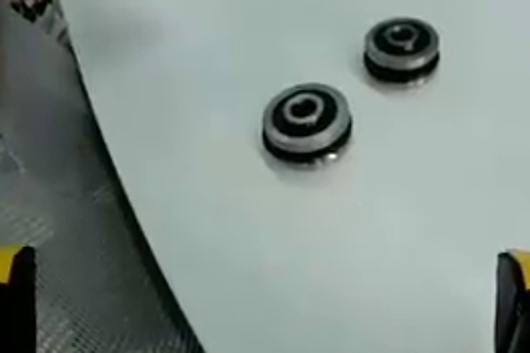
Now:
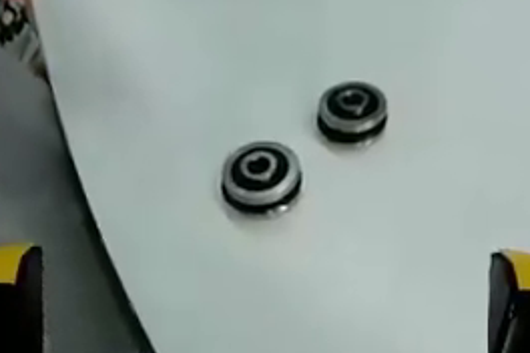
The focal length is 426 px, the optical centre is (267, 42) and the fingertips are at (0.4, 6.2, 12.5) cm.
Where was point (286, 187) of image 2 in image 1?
[335, 132]
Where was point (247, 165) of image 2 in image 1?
[291, 109]
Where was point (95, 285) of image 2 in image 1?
[127, 263]
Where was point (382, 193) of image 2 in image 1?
[440, 135]
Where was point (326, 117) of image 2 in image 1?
[373, 54]
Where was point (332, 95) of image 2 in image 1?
[378, 31]
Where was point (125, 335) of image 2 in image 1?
[161, 316]
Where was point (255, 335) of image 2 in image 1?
[307, 305]
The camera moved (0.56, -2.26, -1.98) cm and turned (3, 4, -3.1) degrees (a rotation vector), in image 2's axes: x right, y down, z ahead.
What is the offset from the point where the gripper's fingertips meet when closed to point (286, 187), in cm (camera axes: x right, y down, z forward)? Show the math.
Match in image 1: (335, 132)
Lens distortion: too large to triangulate
Depth ≈ 21.1 cm
Right of the camera ≈ 1.0 cm
Down from the camera ≈ 7.5 cm
Offset = (right, down, depth) - fingertips = (1.0, 7.5, 21.1) - (0.4, 6.2, 12.5) = (0.6, 1.3, 8.6) cm
Between the fingers? no
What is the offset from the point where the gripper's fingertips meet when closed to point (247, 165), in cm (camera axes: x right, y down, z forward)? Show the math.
Match in image 1: (291, 109)
Lens distortion: too large to triangulate
Depth ≈ 22.2 cm
Right of the camera ≈ -1.1 cm
Down from the camera ≈ 6.6 cm
Offset = (right, down, depth) - fingertips = (-1.1, 6.6, 22.2) - (0.4, 6.2, 12.5) = (-1.5, 0.4, 9.7) cm
Between the fingers? no
